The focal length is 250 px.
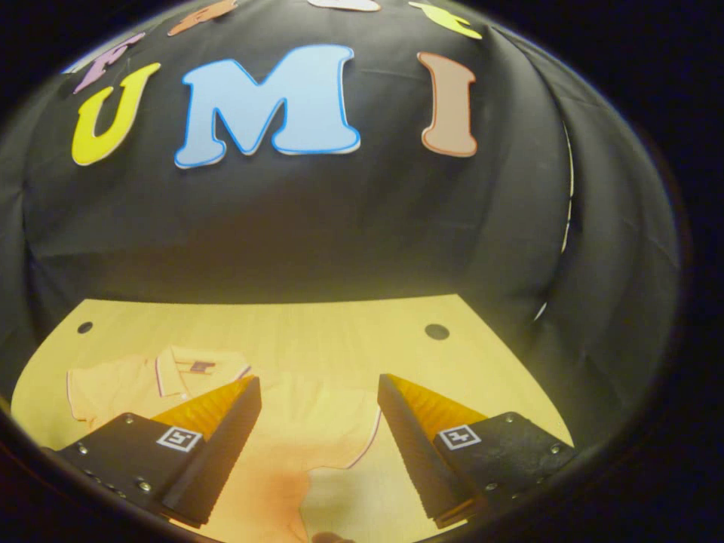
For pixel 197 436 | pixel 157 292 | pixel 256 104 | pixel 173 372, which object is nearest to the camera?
pixel 197 436

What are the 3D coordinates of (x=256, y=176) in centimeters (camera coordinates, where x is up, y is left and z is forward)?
(24.2, 22.3, 46.1)

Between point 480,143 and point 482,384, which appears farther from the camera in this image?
point 480,143

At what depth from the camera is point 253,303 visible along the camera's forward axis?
23.16 inches

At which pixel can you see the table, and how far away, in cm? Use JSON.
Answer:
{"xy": [304, 332], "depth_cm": 48.0}

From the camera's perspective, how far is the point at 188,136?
369 mm

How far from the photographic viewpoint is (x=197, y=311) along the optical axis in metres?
0.49

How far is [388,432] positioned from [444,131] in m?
0.71

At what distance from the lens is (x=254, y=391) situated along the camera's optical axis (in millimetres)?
117

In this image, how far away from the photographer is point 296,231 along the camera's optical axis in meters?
0.54

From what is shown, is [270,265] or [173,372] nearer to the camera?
[173,372]

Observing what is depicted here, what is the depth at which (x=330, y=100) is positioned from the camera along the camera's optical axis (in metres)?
0.41

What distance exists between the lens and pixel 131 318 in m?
0.41

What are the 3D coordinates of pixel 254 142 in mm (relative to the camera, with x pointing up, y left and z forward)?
(327, 220, 420)

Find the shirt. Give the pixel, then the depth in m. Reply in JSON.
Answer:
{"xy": [289, 437], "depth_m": 0.231}

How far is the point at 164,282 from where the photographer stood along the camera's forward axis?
0.49 metres

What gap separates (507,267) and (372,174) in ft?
1.59

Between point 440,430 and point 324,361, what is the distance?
1.155 feet

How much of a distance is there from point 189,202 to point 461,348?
2.304 ft
